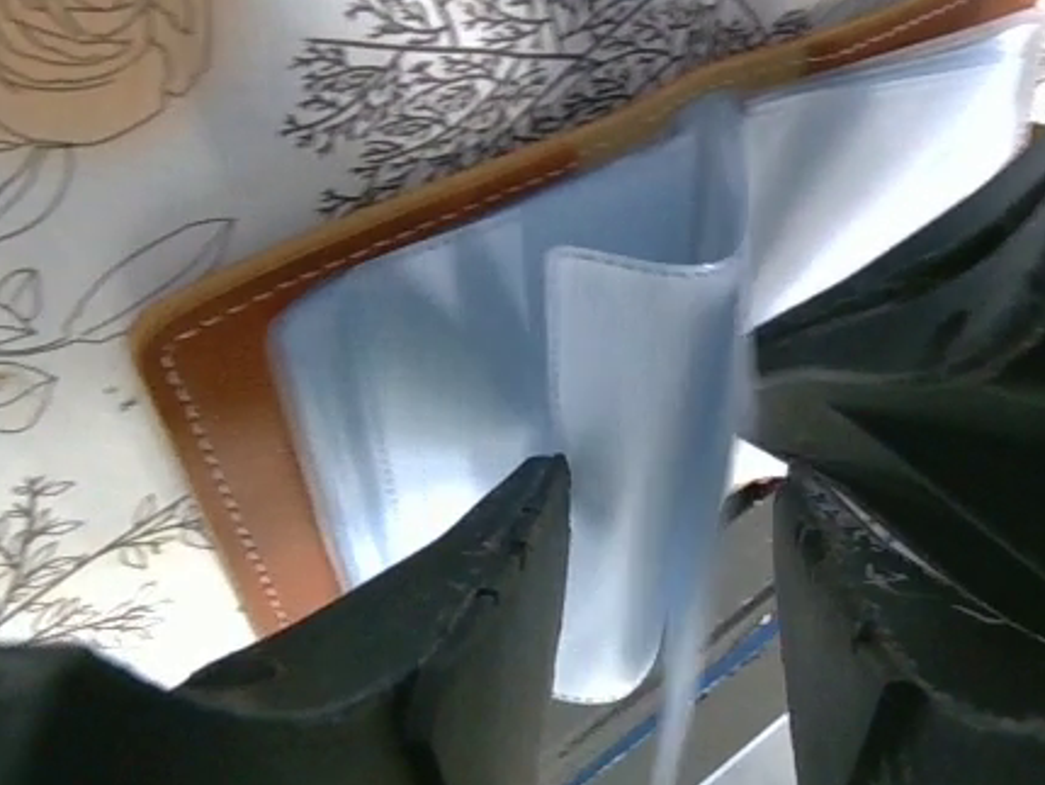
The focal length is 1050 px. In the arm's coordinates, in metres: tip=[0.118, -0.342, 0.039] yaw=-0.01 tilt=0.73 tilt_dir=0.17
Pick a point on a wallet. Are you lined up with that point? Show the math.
Wallet: pixel (506, 319)
Spot straight below the gripper: (659, 474)
Offset right in the image: about -0.009 m
Offset up in the image: about 0.022 m
Image right, in the arm's axes = (cos(yaw), sin(yaw)) = (cos(-0.01), sin(-0.01)) = (1.000, -0.010)
Image up, in the arm's axes = (-sin(yaw), cos(yaw)) = (0.010, 1.000)
Move = offset right * image right + offset up * image up = -0.009 * (1.000, -0.010) + 0.022 * (0.010, 1.000) = (-0.009, 0.022) m
Target = tip + move = (0.118, -0.342) + (-0.009, 0.022) = (0.109, -0.320) m
Length of the move = sqrt((-0.009)^2 + 0.022^2) = 0.024 m
Lined up (within 0.02 m)? 0.024 >= 0.02, so no
